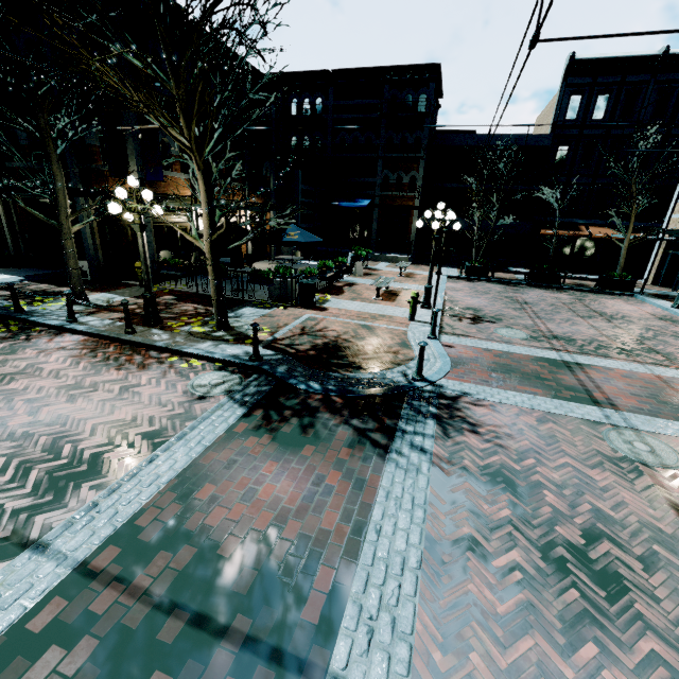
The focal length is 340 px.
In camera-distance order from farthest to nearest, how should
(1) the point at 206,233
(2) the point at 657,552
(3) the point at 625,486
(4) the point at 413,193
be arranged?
(4) the point at 413,193
(1) the point at 206,233
(3) the point at 625,486
(2) the point at 657,552

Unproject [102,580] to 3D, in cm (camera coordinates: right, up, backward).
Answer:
(-218, -222, -312)

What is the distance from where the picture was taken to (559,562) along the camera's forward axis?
11.7ft

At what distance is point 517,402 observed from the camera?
6676mm

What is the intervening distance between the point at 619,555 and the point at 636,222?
95.4 ft

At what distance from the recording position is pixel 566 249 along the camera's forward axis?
85.3ft

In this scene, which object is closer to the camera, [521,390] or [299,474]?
[299,474]

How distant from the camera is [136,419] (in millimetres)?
5477

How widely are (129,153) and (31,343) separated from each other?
7715mm

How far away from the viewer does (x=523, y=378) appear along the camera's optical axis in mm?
7754

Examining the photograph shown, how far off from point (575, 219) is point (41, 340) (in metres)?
31.1

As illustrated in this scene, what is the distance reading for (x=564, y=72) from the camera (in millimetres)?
22688

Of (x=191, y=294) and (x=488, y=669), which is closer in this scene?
(x=488, y=669)

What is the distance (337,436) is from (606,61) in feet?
99.8

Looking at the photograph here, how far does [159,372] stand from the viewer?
7.02m

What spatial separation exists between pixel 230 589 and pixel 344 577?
106 cm

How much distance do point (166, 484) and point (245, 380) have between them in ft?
9.40

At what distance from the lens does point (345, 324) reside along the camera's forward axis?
1041cm

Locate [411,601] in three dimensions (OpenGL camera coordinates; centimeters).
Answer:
(66, -240, -311)

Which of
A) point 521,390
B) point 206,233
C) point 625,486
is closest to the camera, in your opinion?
point 625,486

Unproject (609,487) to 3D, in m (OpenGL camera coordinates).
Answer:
(3.69, -2.02, -4.64)

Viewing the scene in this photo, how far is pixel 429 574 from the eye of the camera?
3.36m

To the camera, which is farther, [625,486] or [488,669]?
[625,486]
